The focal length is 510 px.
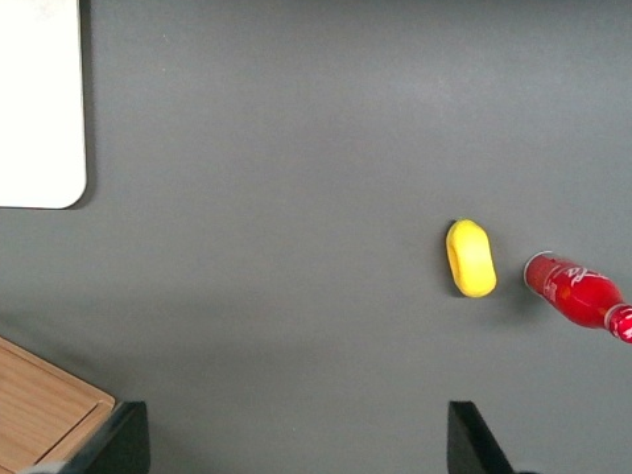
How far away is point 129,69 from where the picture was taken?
21.85 inches

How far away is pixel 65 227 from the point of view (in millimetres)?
583

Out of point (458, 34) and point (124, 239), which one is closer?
point (458, 34)

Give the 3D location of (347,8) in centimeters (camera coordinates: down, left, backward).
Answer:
(-24.3, -3.4, -53.9)

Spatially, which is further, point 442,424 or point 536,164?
point 442,424

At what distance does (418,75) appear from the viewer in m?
0.546

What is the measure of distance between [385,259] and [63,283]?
1.227ft

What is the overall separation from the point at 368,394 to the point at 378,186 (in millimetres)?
245

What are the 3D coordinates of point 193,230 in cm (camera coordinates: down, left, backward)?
(-0.7, 13.9, -58.0)

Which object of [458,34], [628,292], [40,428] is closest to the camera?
[40,428]

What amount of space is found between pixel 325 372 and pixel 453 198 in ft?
0.823

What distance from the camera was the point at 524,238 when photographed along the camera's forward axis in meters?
0.569

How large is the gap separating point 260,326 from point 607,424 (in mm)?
431

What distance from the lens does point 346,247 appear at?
578 mm

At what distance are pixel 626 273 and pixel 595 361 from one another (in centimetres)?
10.8

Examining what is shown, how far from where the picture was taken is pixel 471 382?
59.6 centimetres

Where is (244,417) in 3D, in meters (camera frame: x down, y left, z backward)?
(0.218, 0.086, -0.612)

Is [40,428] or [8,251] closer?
[40,428]

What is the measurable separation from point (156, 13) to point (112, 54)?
65mm

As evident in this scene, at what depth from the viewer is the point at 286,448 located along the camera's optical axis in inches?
24.26

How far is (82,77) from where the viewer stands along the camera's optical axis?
1.828 feet

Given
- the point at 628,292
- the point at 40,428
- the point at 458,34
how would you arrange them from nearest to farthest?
the point at 40,428, the point at 458,34, the point at 628,292

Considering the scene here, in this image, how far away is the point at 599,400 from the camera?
59.4cm
